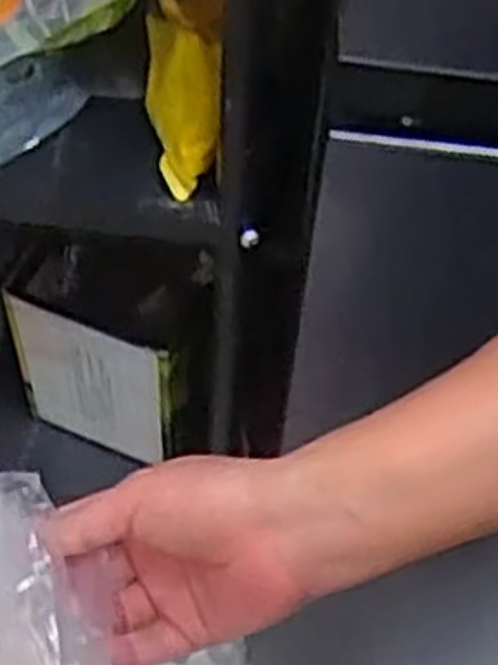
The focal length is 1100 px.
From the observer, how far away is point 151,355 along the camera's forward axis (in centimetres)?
85.0

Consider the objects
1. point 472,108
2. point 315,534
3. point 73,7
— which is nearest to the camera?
point 315,534

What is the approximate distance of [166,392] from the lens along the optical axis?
2.881 feet

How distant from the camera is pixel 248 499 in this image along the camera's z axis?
43.1 centimetres

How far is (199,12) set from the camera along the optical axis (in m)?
0.636

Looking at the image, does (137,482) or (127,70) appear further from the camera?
(127,70)

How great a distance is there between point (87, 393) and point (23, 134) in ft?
1.029

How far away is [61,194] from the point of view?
702 millimetres

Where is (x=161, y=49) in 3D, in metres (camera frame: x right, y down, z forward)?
(-0.049, -0.161, 0.657)

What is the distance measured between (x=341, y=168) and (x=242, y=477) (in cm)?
26.7

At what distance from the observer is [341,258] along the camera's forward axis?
70.5 centimetres

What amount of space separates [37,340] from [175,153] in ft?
0.862

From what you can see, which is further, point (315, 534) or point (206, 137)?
point (206, 137)

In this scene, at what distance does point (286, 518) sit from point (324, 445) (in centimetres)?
3.6

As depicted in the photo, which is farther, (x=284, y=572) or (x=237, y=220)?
(x=237, y=220)

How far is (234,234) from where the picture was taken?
66.4 cm

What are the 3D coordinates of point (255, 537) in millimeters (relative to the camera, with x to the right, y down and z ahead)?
(2, 81, 428)

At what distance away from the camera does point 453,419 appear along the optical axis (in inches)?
16.98

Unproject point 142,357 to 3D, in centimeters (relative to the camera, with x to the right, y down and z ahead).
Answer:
(-8.1, 2.0, 85.7)

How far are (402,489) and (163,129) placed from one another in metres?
0.345

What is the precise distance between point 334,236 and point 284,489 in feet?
0.927

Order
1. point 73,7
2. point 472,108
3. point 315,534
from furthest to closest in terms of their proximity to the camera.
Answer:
point 73,7
point 472,108
point 315,534

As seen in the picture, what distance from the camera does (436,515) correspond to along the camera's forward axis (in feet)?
1.404
